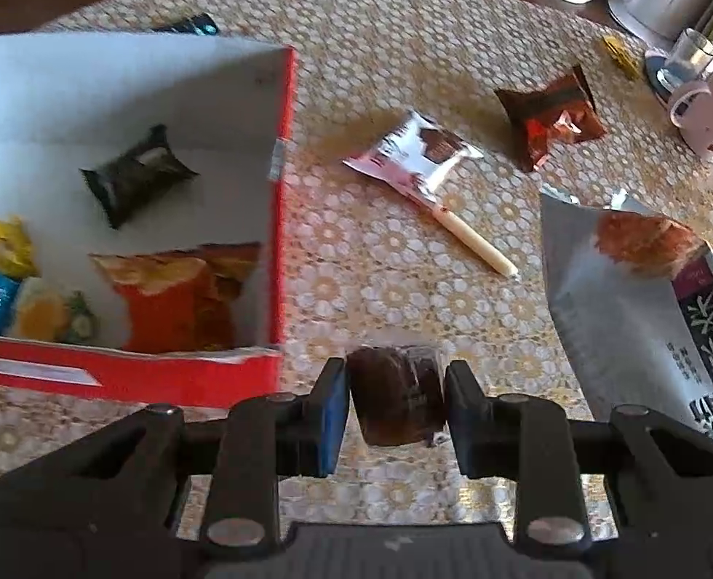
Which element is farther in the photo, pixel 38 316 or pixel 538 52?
pixel 538 52

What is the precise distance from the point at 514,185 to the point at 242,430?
0.41 m

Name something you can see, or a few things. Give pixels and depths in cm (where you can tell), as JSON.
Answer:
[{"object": "red box", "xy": [112, 376], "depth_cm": 25.3}, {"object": "small brown wrapped cake", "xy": [397, 394], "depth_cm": 13.7}, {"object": "stick", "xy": [476, 242], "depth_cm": 40.4}, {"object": "brown-red packet", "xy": [552, 114], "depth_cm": 43.6}, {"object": "glass", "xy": [687, 56]}]

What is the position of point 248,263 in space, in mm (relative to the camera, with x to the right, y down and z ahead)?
(-63, -14, 312)

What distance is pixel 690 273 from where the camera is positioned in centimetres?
15.1

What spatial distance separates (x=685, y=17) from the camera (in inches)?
56.49

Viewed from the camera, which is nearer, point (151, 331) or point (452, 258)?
point (151, 331)

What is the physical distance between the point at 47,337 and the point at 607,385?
290 millimetres

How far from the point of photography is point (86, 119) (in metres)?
0.37

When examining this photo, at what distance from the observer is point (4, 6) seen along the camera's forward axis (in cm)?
115.8

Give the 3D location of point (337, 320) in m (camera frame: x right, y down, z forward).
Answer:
(-0.013, 0.021, 0.364)

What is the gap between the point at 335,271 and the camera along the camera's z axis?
15.00 inches

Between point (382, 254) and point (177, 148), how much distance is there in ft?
0.59

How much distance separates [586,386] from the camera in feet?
0.53

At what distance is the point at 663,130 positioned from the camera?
1.795 ft

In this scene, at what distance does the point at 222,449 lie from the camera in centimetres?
8.4

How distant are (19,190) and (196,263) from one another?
0.641 ft

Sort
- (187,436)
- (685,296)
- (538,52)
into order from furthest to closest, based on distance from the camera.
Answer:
(538,52) > (685,296) > (187,436)
